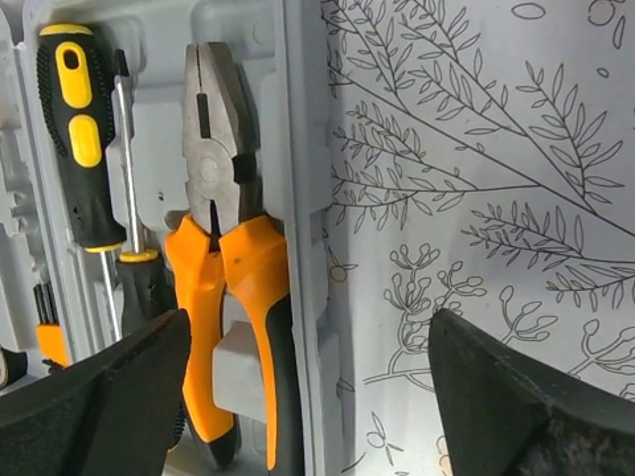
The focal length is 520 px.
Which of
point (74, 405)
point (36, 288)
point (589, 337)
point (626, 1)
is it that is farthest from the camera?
point (36, 288)

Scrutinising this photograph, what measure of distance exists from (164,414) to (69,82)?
12.6 centimetres

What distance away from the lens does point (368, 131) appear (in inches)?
6.33

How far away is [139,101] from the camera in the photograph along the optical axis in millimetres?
180

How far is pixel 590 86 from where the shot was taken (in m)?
0.13

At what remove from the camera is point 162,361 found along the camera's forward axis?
0.384ft

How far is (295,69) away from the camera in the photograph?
0.14m

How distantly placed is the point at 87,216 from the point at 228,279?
0.237 ft

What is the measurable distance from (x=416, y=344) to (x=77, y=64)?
0.15m

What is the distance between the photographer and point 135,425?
0.10 metres

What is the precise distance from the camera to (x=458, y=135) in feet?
0.48

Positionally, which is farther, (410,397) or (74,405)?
(410,397)

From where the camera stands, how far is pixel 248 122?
0.527 ft

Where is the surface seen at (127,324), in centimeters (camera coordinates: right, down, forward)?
(-7.3, 3.4, 19.8)

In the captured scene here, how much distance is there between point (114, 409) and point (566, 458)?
7.2 centimetres

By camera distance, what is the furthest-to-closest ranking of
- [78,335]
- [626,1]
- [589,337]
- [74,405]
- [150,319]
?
[78,335] > [150,319] > [589,337] > [626,1] > [74,405]

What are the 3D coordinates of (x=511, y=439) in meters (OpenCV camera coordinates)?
(0.032, 0.033, 0.085)

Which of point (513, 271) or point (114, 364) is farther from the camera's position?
point (513, 271)

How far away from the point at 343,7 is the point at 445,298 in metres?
0.09

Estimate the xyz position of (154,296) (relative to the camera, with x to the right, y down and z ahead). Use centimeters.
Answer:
(-6.2, 2.2, 19.4)

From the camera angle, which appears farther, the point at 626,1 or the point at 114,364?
the point at 626,1

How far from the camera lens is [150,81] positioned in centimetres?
18.3

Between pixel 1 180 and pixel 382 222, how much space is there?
0.18m
